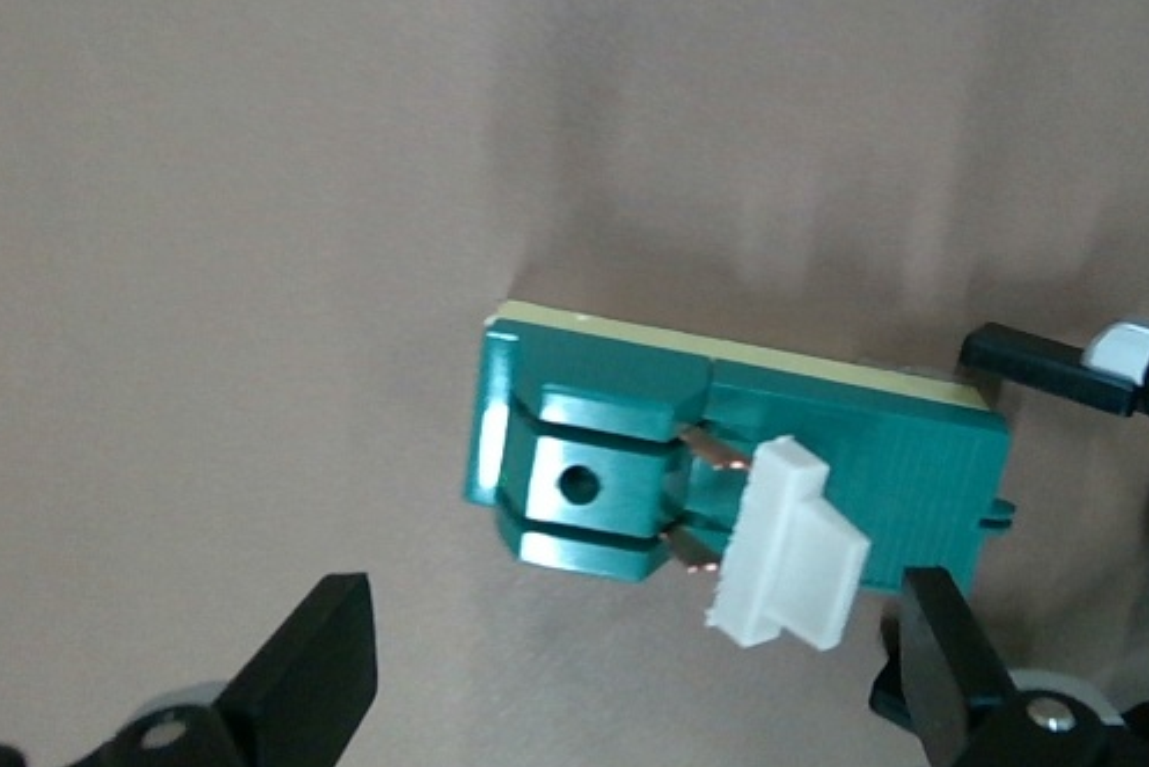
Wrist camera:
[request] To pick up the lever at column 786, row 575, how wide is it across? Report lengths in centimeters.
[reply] about 2.5 cm
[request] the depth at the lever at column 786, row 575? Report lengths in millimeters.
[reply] about 162 mm
